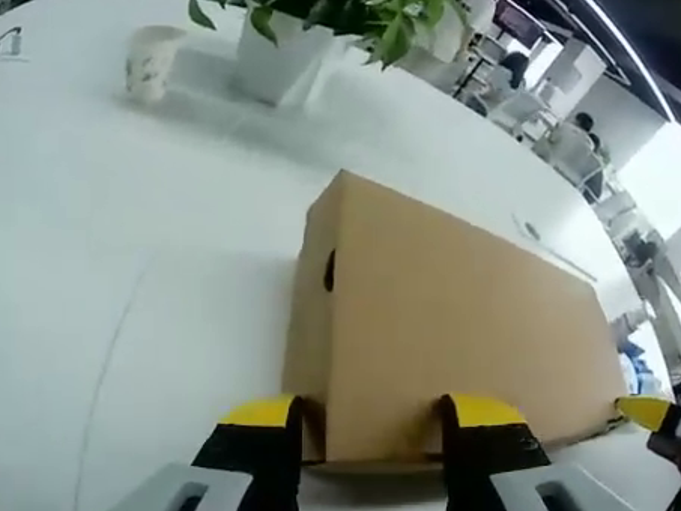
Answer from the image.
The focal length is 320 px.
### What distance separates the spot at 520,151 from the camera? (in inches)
34.2 inches.

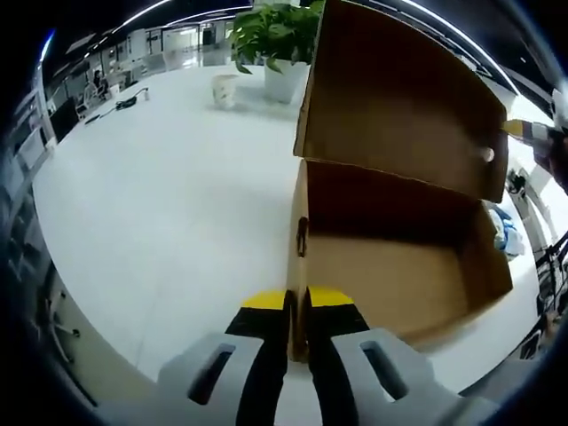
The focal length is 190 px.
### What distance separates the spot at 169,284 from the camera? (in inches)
6.1 inches.

